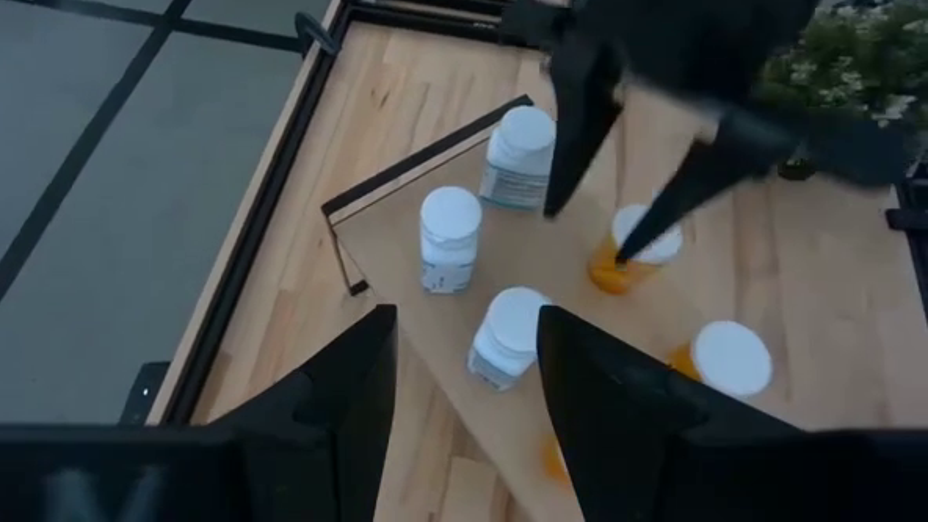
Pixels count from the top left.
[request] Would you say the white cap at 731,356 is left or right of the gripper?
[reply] right
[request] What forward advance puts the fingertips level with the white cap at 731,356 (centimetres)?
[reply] 16.6 centimetres
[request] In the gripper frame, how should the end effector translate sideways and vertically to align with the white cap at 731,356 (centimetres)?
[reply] 17.1 centimetres to the right / 11.1 centimetres down
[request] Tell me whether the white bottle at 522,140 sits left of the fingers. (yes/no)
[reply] no
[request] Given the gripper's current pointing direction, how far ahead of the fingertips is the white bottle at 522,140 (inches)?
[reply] 10.4 inches
